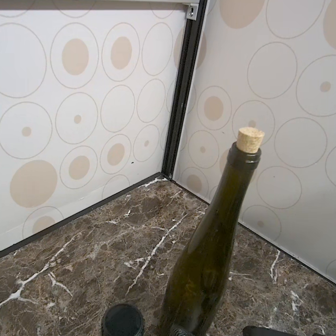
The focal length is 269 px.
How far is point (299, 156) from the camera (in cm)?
59.7
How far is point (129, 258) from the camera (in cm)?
56.5
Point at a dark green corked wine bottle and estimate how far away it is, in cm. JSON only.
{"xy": [206, 263], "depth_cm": 31.2}
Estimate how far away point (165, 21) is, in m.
0.606
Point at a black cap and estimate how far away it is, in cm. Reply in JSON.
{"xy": [123, 330], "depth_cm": 17.0}
